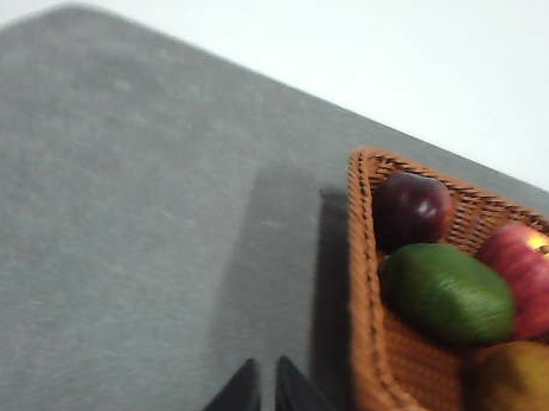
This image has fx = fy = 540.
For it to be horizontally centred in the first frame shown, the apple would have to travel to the left.
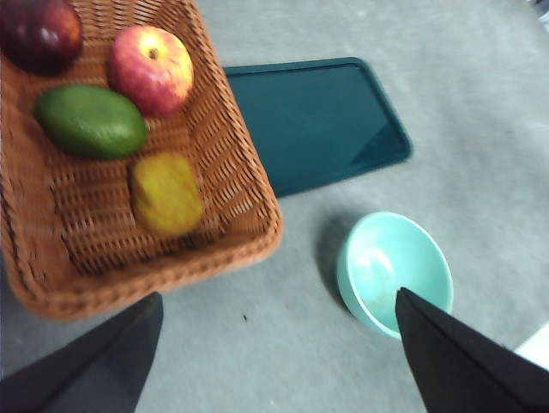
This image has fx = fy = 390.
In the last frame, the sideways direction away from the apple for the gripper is right.
